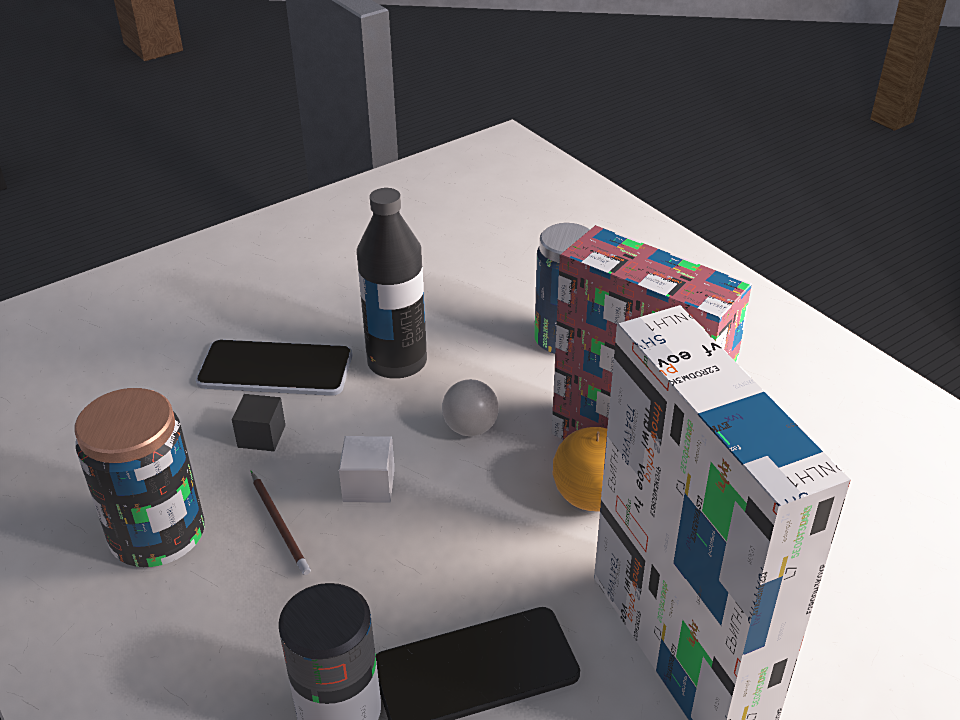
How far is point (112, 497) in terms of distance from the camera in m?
0.914

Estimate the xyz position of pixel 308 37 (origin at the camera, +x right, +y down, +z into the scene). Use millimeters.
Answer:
(-368, -693, 2359)

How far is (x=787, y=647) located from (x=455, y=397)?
1.386 ft

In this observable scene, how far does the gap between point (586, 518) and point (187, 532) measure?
361mm

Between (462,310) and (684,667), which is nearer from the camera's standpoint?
(684,667)

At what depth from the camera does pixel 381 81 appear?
2.241 m

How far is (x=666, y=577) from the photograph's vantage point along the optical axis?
82.1cm

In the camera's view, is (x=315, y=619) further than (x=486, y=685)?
No

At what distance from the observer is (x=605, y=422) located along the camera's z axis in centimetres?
104.5

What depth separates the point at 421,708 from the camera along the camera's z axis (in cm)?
85.7

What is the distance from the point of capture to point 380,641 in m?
0.915

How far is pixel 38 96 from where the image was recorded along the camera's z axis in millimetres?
3616

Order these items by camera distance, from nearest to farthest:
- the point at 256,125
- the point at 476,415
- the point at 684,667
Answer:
the point at 684,667, the point at 476,415, the point at 256,125

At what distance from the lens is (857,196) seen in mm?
3097

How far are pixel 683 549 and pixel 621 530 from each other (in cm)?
10.1

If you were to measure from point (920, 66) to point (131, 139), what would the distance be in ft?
7.873

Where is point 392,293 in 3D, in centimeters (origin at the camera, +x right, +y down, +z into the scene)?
(-8.8, -6.7, 110.0)

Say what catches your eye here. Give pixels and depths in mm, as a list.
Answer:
- block (367, 469): 1007 mm
